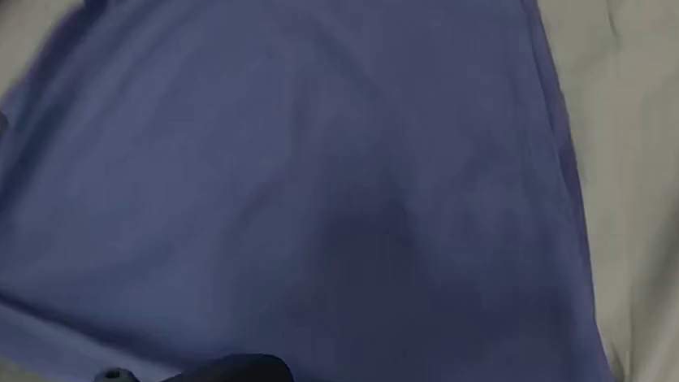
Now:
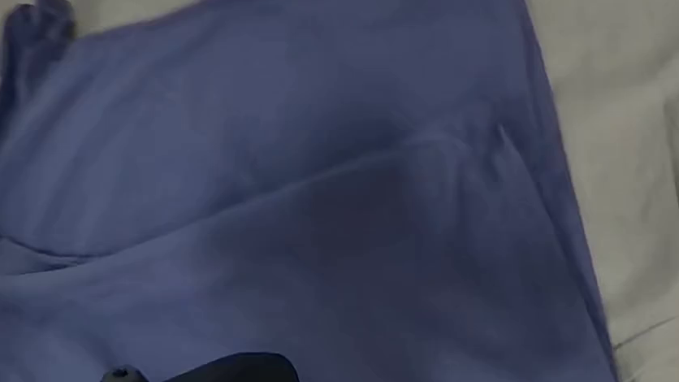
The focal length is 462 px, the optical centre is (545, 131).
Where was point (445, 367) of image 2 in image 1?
[444, 101]
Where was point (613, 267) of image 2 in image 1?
[562, 54]
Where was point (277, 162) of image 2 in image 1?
[339, 7]
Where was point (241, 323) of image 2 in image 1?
[300, 88]
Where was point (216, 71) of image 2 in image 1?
out of view
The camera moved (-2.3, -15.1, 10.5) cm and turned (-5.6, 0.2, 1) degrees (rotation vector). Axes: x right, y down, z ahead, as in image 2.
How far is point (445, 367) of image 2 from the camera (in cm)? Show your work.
Same point in image 1: (444, 101)
Lens distortion: too large to triangulate
Depth by eye ≈ 18.4 cm
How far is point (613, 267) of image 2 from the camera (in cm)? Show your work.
Same point in image 1: (562, 54)
Lens distortion: small
Corrected for the turn = (562, 54) rotated by (5.6, -0.2, -1) degrees = (559, 6)
Disparity in y = 6 − 267 = -261 px
Pixels from centre = 6 − 131 = -125 px
Depth = (focal length × move down − pixels from centre × move ahead) ÷ disparity = (462 × (-15.1) − (-125) × 10.5) ÷ (-261) = (-6976.2 − (-1312.5)) ÷ (-261) = -5663.7 ÷ (-261) = 21.7 cm
